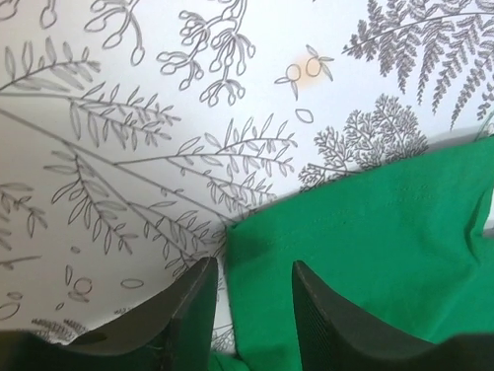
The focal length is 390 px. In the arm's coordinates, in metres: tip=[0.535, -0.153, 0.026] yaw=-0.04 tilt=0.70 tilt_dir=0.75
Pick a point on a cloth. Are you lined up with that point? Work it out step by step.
Cloth: at (390, 234)
Where the gripper would land if lowered vertically: (240, 258)
Offset right in the image ≈ 0.083 m
Offset up in the image ≈ -0.007 m, after correcting for the viewing angle (in raw pixels, the point is above the landing spot)
Image right, in the arm's axes = (cos(yaw), sin(yaw)) = (cos(-0.04), sin(-0.04)) = (0.999, -0.040)
Image up, in the arm's axes = (-sin(yaw), cos(yaw)) = (0.040, 0.999)
Move = offset right × image right + offset up × image up = 0.083 × (0.999, -0.040) + (-0.007) × (0.040, 0.999) = (0.083, -0.010) m
Target = tip + move = (0.535, -0.153) + (0.083, -0.010) = (0.618, -0.163) m
Length of the move = √(0.083² + (-0.010)²) = 0.084 m
Lined up (within 0.02 m)? 0.084 ≥ 0.02, so no
